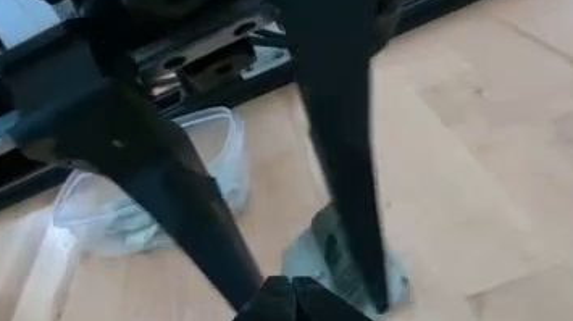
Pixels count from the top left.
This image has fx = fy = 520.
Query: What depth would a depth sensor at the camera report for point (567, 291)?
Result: Approx. 0.224 m.
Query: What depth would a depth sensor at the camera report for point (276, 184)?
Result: Approx. 0.375 m.
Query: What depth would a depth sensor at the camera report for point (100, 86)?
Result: Approx. 0.124 m.
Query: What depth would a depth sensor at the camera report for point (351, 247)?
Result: Approx. 0.132 m.
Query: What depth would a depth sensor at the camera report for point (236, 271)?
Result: Approx. 0.132 m.
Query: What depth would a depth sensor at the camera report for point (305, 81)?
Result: Approx. 0.128 m.
